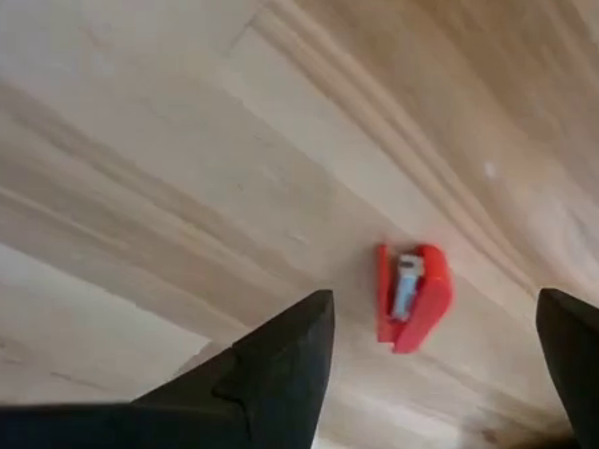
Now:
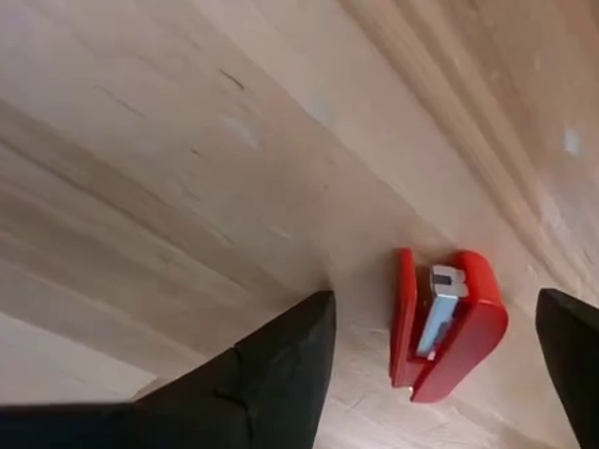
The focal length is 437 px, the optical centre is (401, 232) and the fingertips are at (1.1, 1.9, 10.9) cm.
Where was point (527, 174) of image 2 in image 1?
[463, 193]
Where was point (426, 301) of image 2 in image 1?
[396, 279]
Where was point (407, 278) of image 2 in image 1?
[384, 264]
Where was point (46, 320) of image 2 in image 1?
[130, 293]
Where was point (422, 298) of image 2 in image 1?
[394, 277]
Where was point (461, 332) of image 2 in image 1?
[421, 301]
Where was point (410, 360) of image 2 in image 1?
[389, 322]
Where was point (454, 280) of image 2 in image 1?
[415, 264]
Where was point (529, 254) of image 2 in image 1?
[472, 246]
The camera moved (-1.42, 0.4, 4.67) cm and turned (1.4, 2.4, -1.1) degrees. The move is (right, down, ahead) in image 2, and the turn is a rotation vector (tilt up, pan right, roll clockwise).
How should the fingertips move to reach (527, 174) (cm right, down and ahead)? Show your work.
Same point in image 1: (463, 193)
Lens distortion: small
With the camera's turn undone = (463, 193) rotated by (-1.4, -2.4, 1.1) degrees = (445, 205)
Parallax in x = 445 − 527 = -82 px
Pixels from centre = 445 − 401 = 44 px
Depth = (focal length × move right − pixels from centre × move ahead) ÷ parallax = (437 × (-1.42) − 44 × 4.67) ÷ (-82) = (-620.54 − 205.48) ÷ (-82) = -826.02 ÷ (-82) = 10.1 cm
Right of the camera = (x − centre x) × depth ÷ focal length = (527 − 401) × 10.1 ÷ 437 = 2.9 cm
Down from the camera = (y − centre y) × depth ÷ focal length = (174 − 232) × 10.1 ÷ 437 = -1.3 cm
From the fingertips = (right, down, depth) − fingertips = (2.9, -1.3, 10.1) − (1.1, 1.9, 10.9) = (1.8, -3.2, -0.8) cm
Would the fingertips close on that exact spot? no
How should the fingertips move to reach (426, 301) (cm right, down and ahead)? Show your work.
Same point in image 1: (396, 279)
Lens distortion: small
With the camera's turn undone = (396, 279) rotated by (-1.4, -2.4, 1.1) degrees = (377, 290)
Parallax in x = 377 − 426 = -49 px
Pixels from centre = 377 − 401 = -24 px
Depth = (focal length × move right − pixels from centre × move ahead) ÷ parallax = (437 × (-1.42) − (-24) × 4.67) ÷ (-49) = (-620.54 − (-112.08)) ÷ (-49) = -508.46 ÷ (-49) = 10.4 cm
Right of the camera = (x − centre x) × depth ÷ focal length = (426 − 401) × 10.4 ÷ 437 = 0.6 cm
Down from the camera = (y − centre y) × depth ÷ focal length = (301 − 232) × 10.4 ÷ 437 = 1.6 cm
From the fingertips = (right, down, depth) − fingertips = (0.6, 1.6, 10.4) − (1.1, 1.9, 10.9) = (-0.5, -0.3, -0.5) cm
Would the fingertips close on that exact spot? yes
